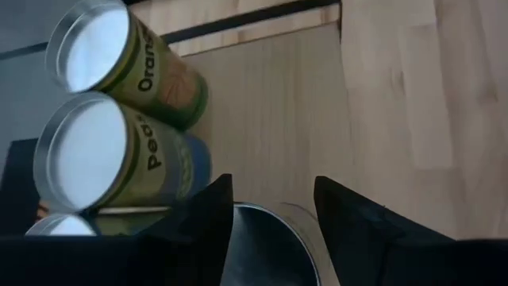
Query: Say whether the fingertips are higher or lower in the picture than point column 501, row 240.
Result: higher
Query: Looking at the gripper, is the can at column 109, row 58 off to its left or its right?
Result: left
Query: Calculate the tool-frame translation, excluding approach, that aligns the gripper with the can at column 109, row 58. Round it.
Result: 9 cm left and 5 cm up
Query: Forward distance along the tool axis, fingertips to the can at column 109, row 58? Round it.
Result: 6 cm
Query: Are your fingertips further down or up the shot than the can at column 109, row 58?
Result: down
